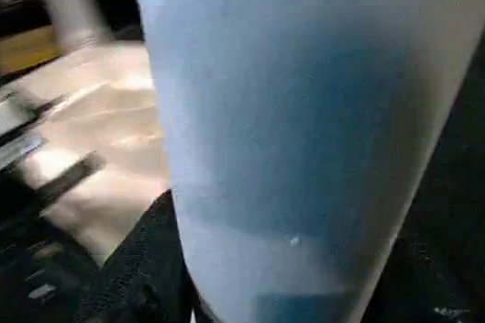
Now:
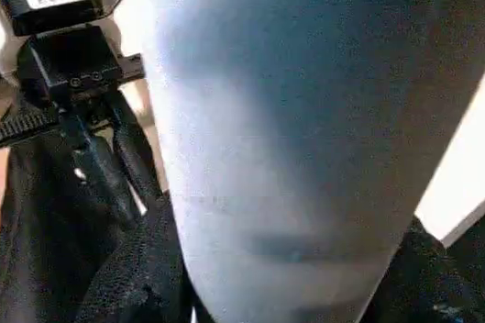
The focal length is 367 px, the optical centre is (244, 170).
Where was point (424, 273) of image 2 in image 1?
on the gripper
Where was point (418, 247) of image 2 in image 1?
on the gripper
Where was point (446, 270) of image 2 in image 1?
on the gripper
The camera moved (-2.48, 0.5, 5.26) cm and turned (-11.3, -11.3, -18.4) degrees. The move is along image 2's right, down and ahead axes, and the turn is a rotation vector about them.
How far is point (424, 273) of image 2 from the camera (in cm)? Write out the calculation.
In image 1: it moves with the camera, so can't triangulate
Depth by eye ≈ 7.1 cm
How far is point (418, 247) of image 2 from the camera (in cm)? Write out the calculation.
In image 1: it moves with the camera, so can't triangulate
Depth by eye ≈ 7.7 cm
